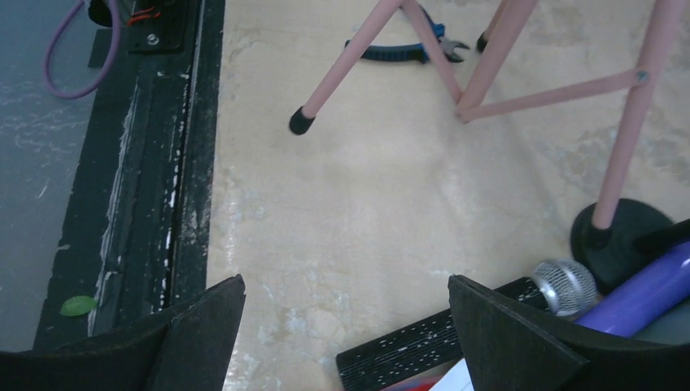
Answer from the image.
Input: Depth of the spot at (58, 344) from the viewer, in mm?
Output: It's about 318 mm away.
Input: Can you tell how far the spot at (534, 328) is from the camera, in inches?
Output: About 3.2 in from the camera.
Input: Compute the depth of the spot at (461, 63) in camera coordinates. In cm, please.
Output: Depth: 44.5 cm.
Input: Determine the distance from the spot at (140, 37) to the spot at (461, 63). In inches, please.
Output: Approximately 16.4 in.
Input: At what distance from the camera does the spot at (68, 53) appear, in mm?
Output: The camera is 451 mm from the spot at (68, 53).
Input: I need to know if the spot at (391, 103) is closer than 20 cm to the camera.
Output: no
